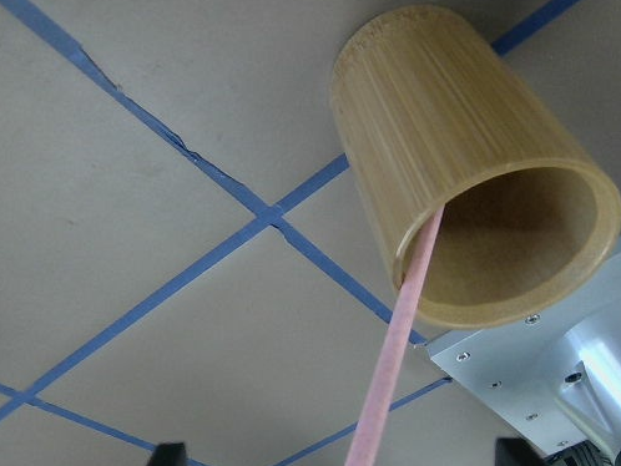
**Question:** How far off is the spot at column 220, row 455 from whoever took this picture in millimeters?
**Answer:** That's 529 millimetres.

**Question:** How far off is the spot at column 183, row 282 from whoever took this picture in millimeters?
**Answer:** That's 371 millimetres.

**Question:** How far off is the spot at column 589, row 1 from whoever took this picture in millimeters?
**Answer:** That's 287 millimetres.

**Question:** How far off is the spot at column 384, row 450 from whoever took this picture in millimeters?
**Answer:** That's 569 millimetres.

